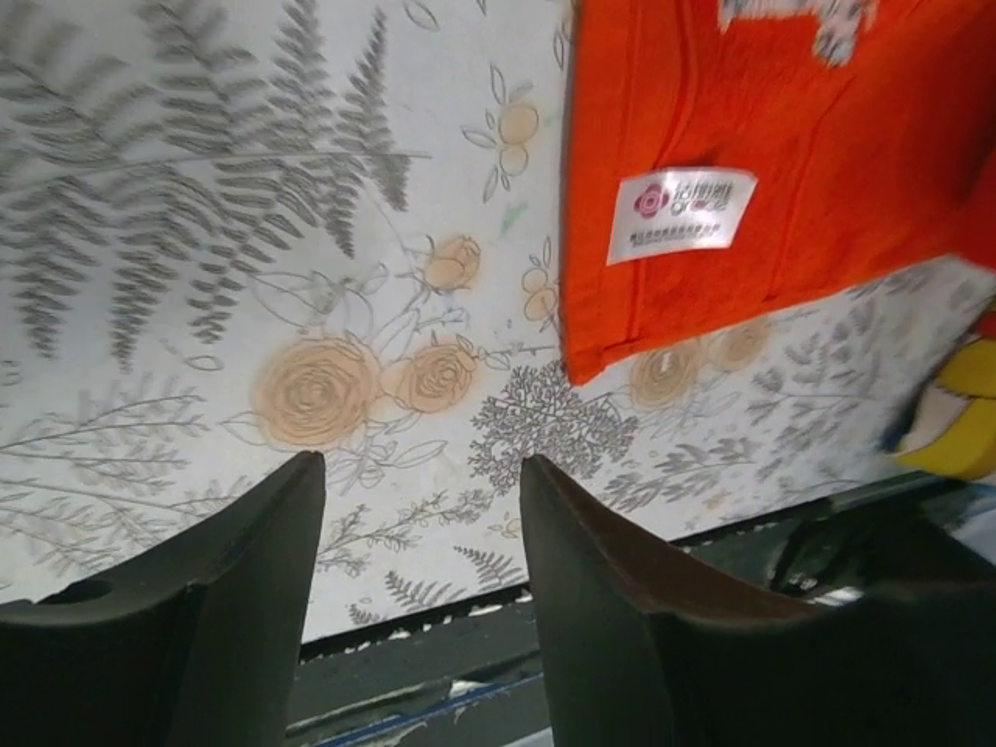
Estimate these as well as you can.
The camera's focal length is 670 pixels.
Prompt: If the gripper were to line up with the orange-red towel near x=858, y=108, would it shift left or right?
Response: right

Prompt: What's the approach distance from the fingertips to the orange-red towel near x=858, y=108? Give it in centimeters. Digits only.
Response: 14.8

